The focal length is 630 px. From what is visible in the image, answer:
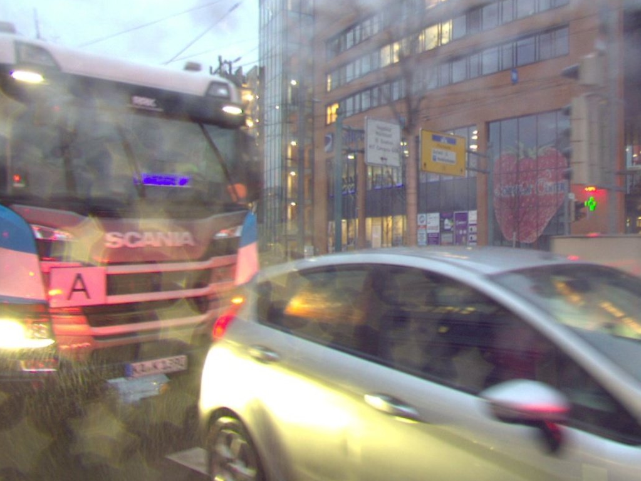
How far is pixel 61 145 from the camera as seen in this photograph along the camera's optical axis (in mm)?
6799

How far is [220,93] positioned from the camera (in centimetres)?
592

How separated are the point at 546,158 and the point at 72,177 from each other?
3709 cm

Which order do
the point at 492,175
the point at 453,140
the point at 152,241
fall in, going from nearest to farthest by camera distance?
1. the point at 152,241
2. the point at 453,140
3. the point at 492,175

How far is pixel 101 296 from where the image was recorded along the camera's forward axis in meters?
5.13

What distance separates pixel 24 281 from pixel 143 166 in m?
2.01

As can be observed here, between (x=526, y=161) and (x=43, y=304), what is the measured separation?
39475 mm

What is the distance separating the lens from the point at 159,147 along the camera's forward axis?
6.55 meters

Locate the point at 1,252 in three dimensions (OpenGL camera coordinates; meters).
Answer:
(-2.22, -0.08, -4.78)

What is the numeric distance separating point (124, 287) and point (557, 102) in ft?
125

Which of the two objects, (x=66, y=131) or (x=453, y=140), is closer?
(x=66, y=131)

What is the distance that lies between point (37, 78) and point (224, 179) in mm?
1647

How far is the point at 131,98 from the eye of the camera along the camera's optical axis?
532 centimetres

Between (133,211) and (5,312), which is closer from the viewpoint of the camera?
(5,312)

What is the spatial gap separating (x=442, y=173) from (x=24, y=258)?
28.4 metres

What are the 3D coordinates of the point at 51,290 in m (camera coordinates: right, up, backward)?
(-1.93, -0.35, -4.91)

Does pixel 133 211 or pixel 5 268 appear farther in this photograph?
pixel 133 211

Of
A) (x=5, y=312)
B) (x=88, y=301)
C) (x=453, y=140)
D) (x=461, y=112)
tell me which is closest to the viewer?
(x=5, y=312)

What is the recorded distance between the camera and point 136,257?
17.4ft

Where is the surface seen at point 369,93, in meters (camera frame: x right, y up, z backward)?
(0.55, 1.59, -6.95)

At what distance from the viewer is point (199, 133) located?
6.69 m

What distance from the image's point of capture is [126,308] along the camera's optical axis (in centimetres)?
516

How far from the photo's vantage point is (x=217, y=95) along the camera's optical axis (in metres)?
5.99
